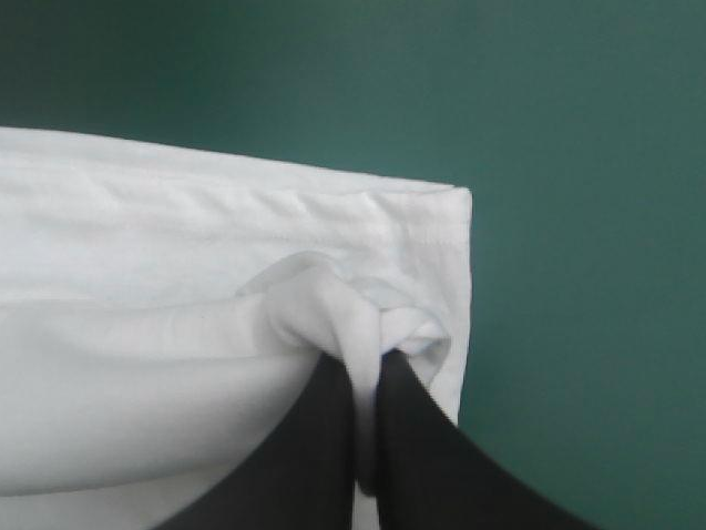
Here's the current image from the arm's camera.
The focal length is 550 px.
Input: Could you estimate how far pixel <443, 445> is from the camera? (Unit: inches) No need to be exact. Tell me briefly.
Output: Pixel <443, 445> has a depth from the camera of 3 in.
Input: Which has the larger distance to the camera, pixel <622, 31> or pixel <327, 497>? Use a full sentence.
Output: Between pixel <622, 31> and pixel <327, 497>, the one lying at greater depth is pixel <622, 31>.
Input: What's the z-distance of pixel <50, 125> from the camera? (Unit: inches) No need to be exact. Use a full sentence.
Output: From the look of it, pixel <50, 125> is 9 in from the camera.
